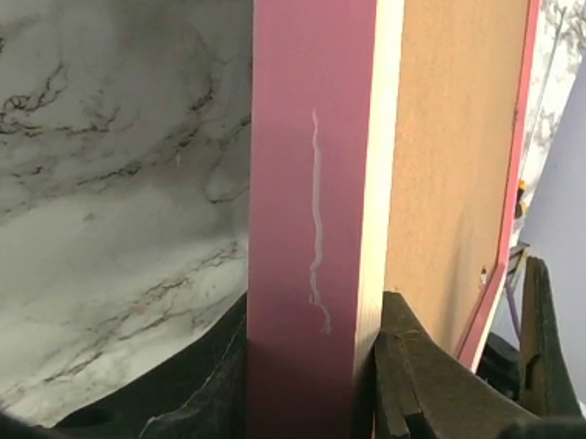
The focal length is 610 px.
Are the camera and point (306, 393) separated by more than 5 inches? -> No
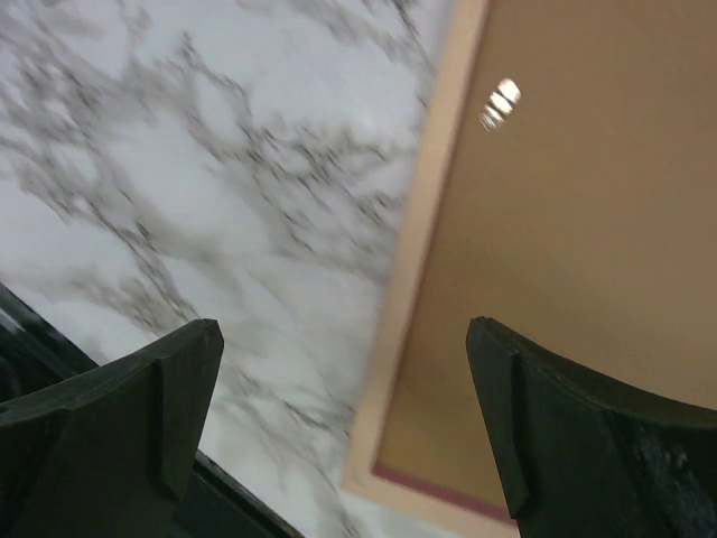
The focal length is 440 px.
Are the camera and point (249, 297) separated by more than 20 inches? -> No
